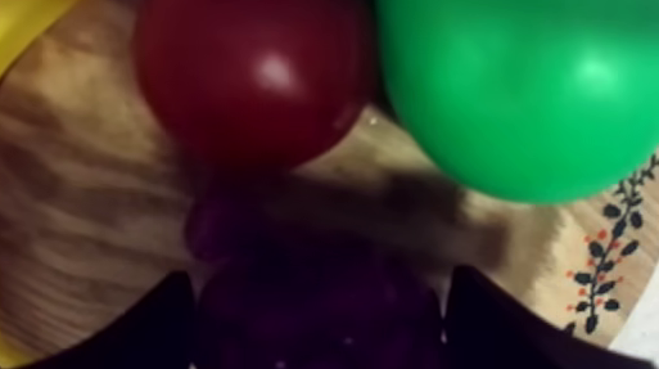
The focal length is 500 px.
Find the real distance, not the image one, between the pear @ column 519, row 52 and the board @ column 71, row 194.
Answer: 12.8 cm
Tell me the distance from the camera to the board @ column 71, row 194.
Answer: 13.6 cm
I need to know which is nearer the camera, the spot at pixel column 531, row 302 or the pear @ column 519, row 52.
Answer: the pear @ column 519, row 52
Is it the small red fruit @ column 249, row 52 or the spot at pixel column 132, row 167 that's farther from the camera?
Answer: the spot at pixel column 132, row 167
